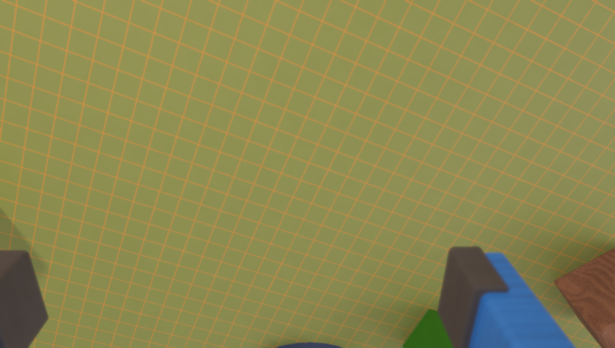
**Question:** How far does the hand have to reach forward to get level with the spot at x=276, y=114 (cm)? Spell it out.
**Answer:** seven centimetres

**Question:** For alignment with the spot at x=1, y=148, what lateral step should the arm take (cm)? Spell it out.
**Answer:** left by ten centimetres

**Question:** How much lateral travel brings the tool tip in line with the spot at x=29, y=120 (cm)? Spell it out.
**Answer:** left by nine centimetres

